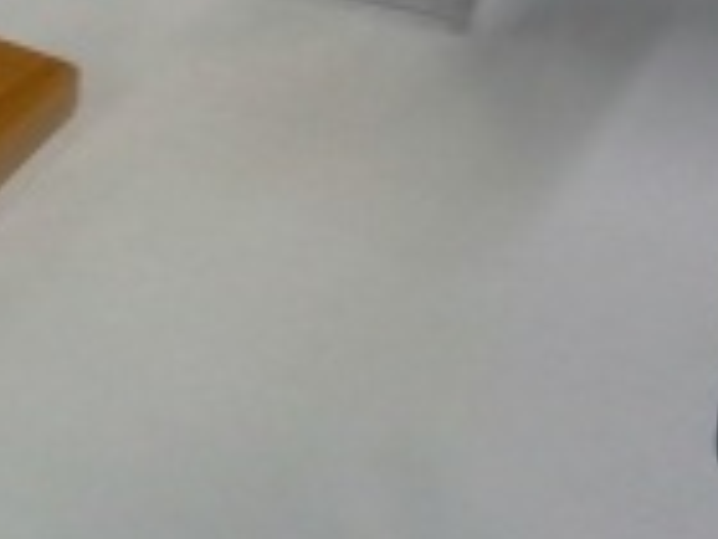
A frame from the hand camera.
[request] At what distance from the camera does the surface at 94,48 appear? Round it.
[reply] Roughly 13 inches
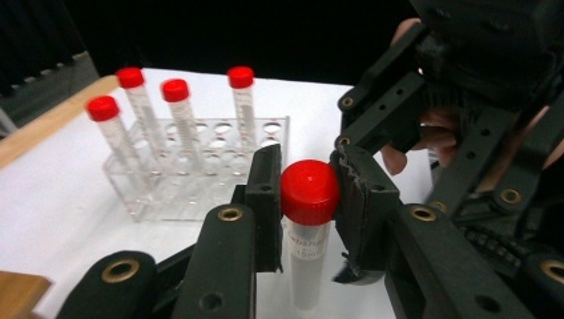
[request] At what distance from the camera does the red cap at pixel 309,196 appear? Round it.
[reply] Roughly 3 inches
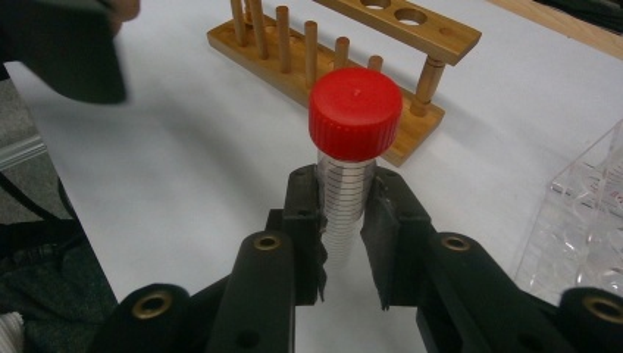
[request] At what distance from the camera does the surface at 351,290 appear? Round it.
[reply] Roughly 8 inches
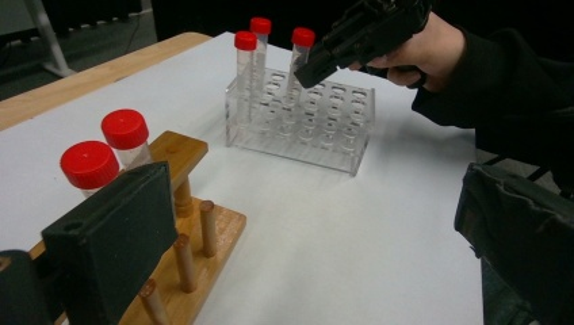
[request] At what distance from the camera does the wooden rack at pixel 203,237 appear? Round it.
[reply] Roughly 8 inches
